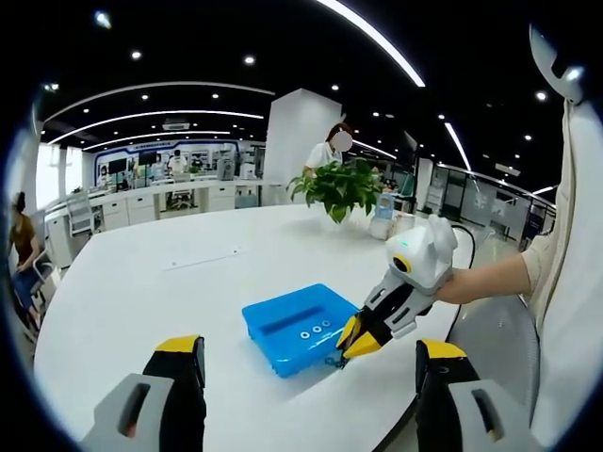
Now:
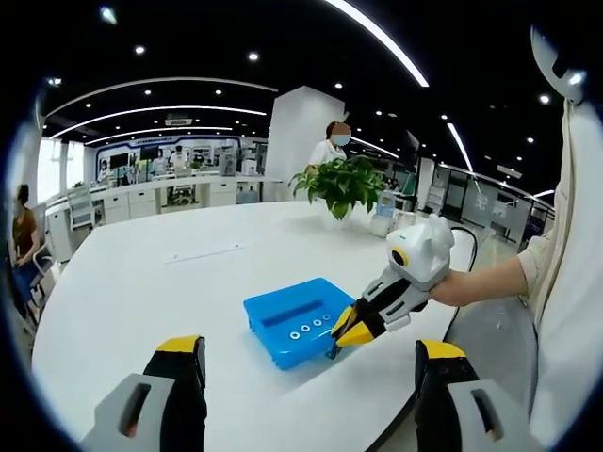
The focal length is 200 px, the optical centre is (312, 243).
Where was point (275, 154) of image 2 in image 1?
[273, 158]
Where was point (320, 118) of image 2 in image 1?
[317, 120]
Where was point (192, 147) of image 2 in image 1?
[190, 151]
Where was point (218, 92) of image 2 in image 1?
[215, 96]
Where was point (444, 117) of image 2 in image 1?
[441, 117]
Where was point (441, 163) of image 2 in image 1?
[439, 163]
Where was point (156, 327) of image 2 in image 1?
[156, 335]
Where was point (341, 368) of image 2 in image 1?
[343, 375]
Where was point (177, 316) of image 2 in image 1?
[176, 324]
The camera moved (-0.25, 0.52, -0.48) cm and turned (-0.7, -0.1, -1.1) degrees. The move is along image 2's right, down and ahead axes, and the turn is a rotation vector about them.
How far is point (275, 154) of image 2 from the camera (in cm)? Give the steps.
Match in image 1: (273, 158)
Lens distortion: too large to triangulate
Depth by eye ≈ 304.0 cm
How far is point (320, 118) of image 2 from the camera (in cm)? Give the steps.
Match in image 1: (317, 120)
Lens distortion: too large to triangulate
Depth by eye ≈ 265.7 cm
